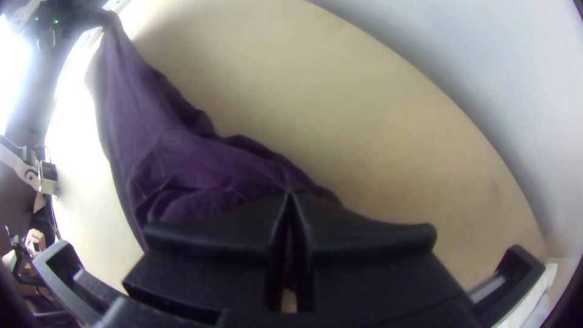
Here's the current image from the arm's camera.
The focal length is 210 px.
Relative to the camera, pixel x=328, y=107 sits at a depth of 21 centimetres.
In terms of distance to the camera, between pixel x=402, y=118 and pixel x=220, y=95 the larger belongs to pixel x=220, y=95.
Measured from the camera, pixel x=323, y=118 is 21 centimetres away.
